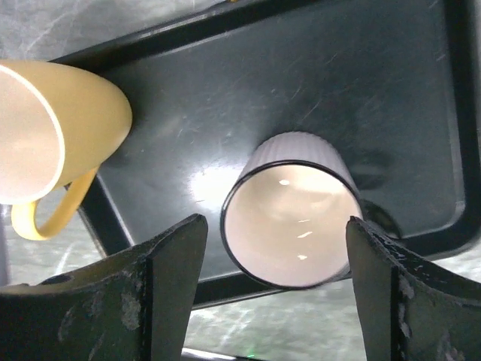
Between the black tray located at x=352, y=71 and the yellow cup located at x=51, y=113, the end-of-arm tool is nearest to the yellow cup.
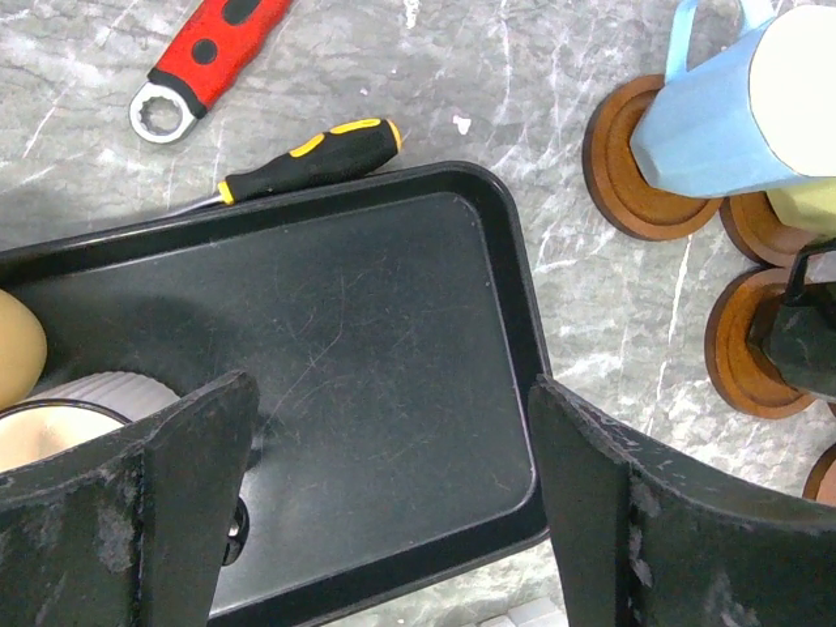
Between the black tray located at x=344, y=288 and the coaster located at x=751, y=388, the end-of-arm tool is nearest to the black tray.
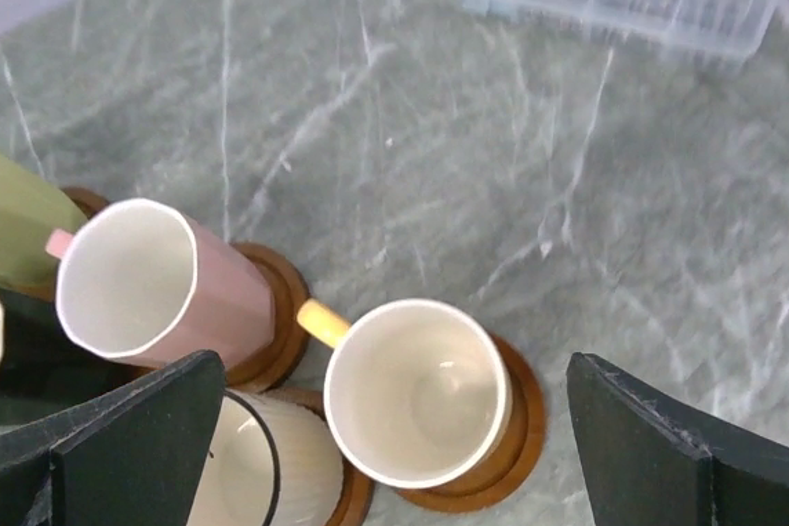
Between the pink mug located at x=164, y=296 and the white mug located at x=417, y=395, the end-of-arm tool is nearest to the white mug.
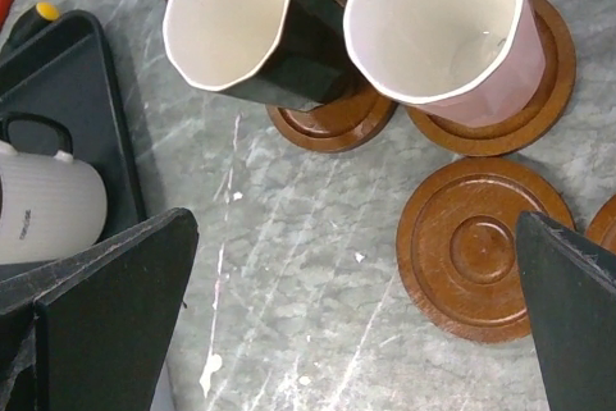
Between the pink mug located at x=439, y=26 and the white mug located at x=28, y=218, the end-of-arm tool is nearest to the pink mug.
